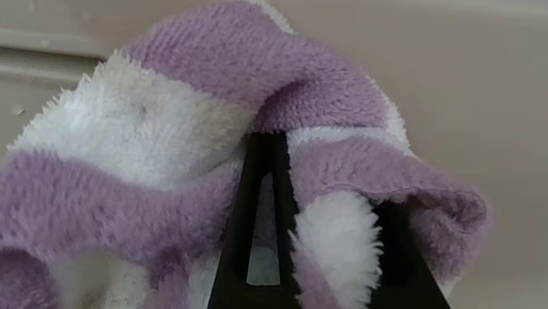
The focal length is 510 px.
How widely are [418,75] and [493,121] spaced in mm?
30

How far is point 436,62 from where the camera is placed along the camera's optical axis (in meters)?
0.143

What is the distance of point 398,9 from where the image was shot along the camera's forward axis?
0.436 ft

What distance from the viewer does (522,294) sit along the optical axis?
181mm

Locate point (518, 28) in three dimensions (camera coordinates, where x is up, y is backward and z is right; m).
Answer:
(0.033, -0.134, 0.063)

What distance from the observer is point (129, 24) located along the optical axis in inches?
5.59

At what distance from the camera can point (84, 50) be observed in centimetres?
14.9

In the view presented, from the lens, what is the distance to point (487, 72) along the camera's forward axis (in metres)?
0.144

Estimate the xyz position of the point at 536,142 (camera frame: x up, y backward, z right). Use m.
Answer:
(0.004, -0.161, 0.082)

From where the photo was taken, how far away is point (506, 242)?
185 mm

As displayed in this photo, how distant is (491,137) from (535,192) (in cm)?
3.1

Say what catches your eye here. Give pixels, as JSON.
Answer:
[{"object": "towel", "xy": [161, 178]}]

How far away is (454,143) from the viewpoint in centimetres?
16.4
